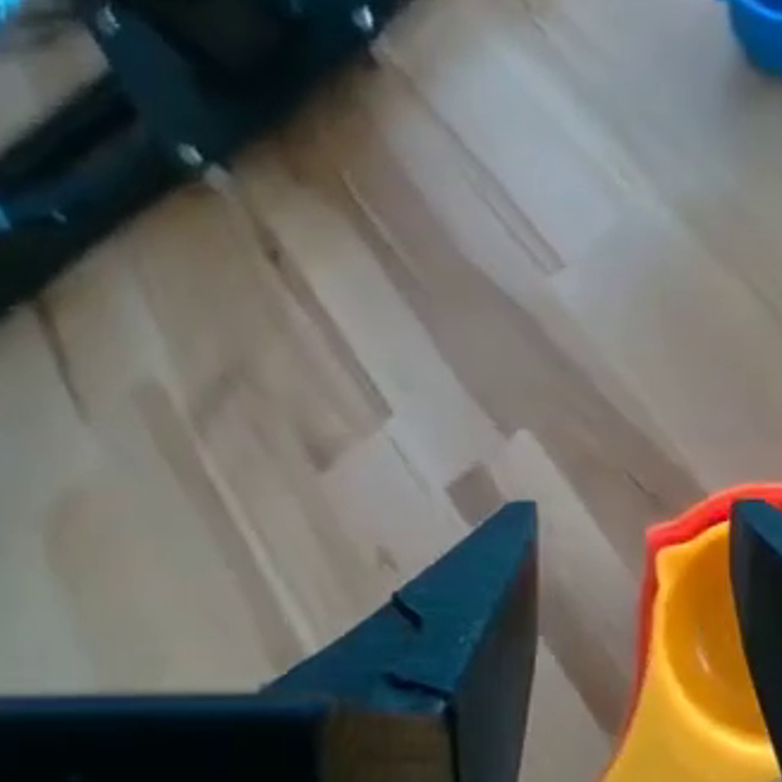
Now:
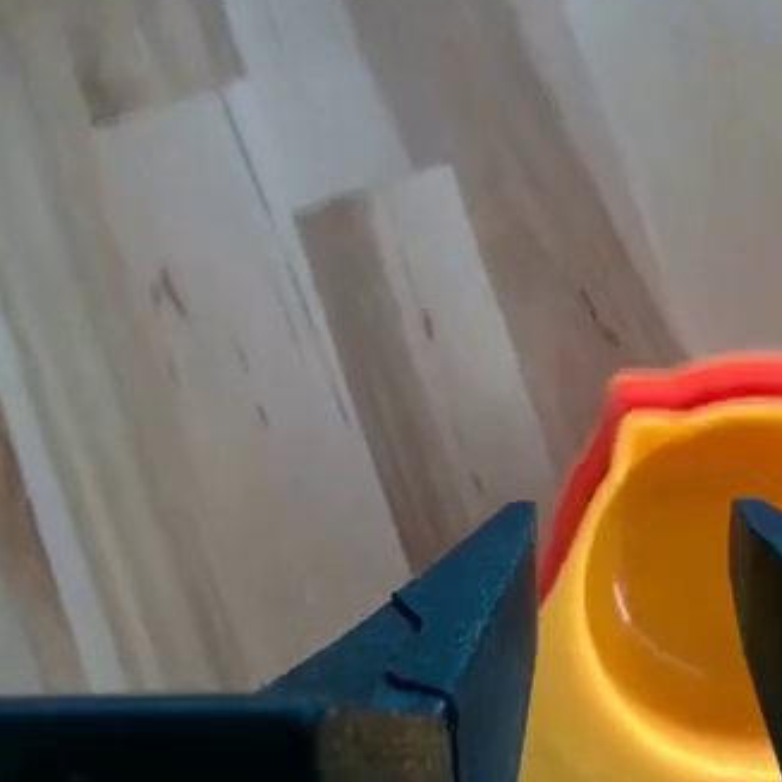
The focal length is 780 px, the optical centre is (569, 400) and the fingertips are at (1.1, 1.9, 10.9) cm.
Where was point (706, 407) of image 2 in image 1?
[703, 532]
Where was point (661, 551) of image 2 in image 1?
[720, 631]
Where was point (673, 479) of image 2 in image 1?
[708, 589]
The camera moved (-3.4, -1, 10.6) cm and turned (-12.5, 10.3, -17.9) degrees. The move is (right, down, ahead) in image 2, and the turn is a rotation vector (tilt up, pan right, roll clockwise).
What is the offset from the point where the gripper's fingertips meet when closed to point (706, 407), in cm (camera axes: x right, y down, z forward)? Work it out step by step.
In image 1: (703, 532)
Lens distortion: small
Corrected for the turn = (703, 532) rotated by (12.5, -10.3, 17.9) degrees = (543, 375)
Shift in x = 543 - 706 = -163 px
Pixels from centre = 543 - 569 = -26 px
Depth = (focal length × move right - pixels from centre × move ahead) / shift = (780 × (-3.4) - (-26) × 10.6) / (-163) = (-2652 - (-275.6)) / (-163) = -2376.4 / (-163) = 14.6 cm
Right of the camera = (x - centre x) × depth / focal length = (706 - 569) × 14.6 / 780 = 2.6 cm
Down from the camera = (y - centre y) × depth / focal length = (407 - 400) × 14.6 / 780 = 0.1 cm
From the fingertips = (right, down, depth) - fingertips = (2.6, 0.1, 14.6) - (1.1, 1.9, 10.9) = (1.5, -1.8, 3.7) cm
Would closing now pinch that exact spot? no
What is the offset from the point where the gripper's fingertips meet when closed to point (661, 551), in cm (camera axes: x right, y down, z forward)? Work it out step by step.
In image 1: (720, 631)
Lens distortion: small
Corrected for the turn = (720, 631) rotated by (12.5, -10.3, 17.9) degrees = (528, 467)
Shift in x = 528 - 661 = -133 px
Pixels from centre = 528 - 569 = -41 px
Depth = (focal length × move right - pixels from centre × move ahead) / shift = (780 × (-3.4) - (-41) × 10.6) / (-133) = (-2652 - (-434.6)) / (-133) = -2217.4 / (-133) = 16.7 cm
Right of the camera = (x - centre x) × depth / focal length = (661 - 569) × 16.7 / 780 = 2.0 cm
Down from the camera = (y - centre y) × depth / focal length = (551 - 400) × 16.7 / 780 = 3.2 cm
From the fingertips = (right, down, depth) - fingertips = (2.0, 3.2, 16.7) - (1.1, 1.9, 10.9) = (0.9, 1.3, 5.8) cm
Would closing now pinch that exact spot? no
